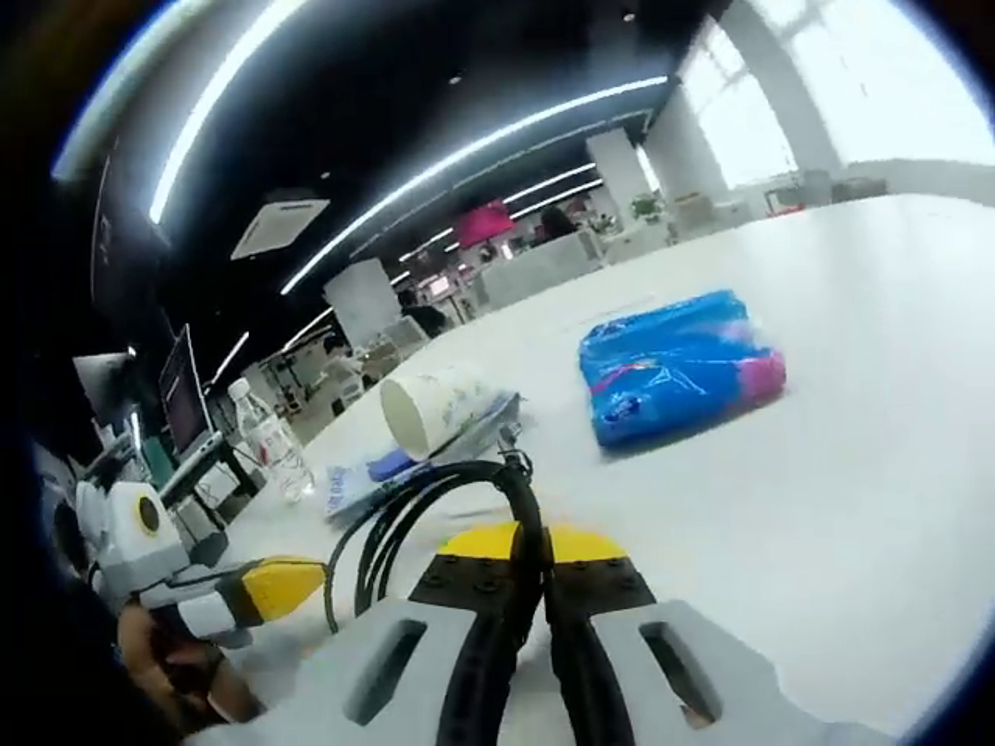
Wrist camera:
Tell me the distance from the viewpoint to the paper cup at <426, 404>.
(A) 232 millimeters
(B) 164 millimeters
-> A
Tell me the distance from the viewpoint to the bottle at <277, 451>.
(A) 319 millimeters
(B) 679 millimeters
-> A
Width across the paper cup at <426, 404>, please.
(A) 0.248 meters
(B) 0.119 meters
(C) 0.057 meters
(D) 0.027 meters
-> C
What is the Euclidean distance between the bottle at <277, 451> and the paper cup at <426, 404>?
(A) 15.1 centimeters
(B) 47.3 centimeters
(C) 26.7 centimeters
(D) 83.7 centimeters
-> C
